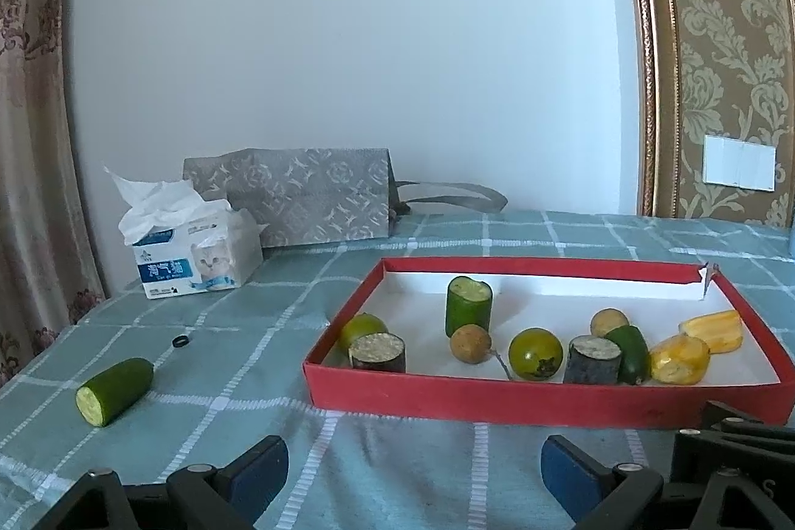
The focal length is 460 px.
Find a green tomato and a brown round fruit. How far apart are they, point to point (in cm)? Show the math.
Green tomato: at (536, 352), depth ≈ 28.1 cm
Brown round fruit: at (468, 343), depth ≈ 30.6 cm
Difference across the image ≈ 4.1 cm
Depth difference = 30.6 - 28.1 = 2.5 cm
Total distance = √(difference across the image² + depth difference²) = √(4.1² + 2.5²) = 4.8 cm
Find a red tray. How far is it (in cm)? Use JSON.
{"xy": [553, 404], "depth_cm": 24.2}
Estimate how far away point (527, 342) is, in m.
0.287
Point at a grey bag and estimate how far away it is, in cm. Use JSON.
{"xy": [310, 196], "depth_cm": 56.0}
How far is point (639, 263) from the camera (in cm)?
37.7
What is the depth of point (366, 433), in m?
0.262
